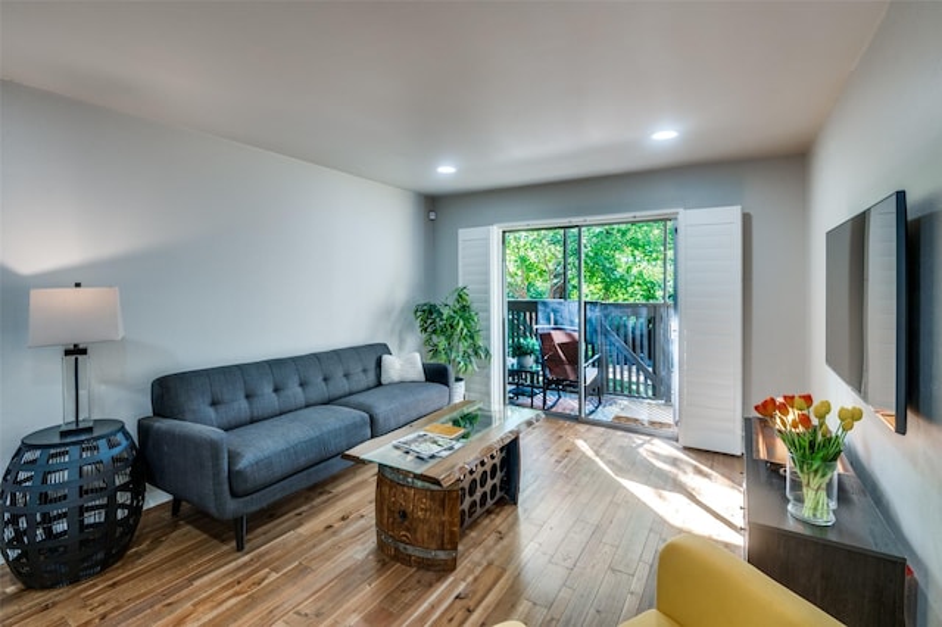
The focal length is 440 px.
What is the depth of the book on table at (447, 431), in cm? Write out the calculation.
Edges: (426, 426), (463, 434)
True span ≈ 22.6 cm
Span in pixels = sqrt((463 - 426)^2 + (434 - 426)^2) = 38 px
Distance from the camera = focal length * true span / span in pixels = 440 * 22.6 / 38 = 261.7 cm
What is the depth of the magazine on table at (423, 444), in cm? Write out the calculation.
Edges: (392, 445), (462, 443)
True span ≈ 37.9 cm
Span in pixels = sqrt((462 - 392)^2 + (445 - 443)^2) = 70 px
Distance from the camera = focal length * true span / span in pixels = 440 * 37.9 / 70 = 238.2 cm
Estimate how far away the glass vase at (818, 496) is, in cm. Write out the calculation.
Edges: (831, 464), (831, 525)
True span ≈ 21.5 cm
Span in pixels = 525 - 464 = 61 px
Distance from the camera = focal length * true span / span in pixels = 440 * 21.5 / 61 = 155.1 cm
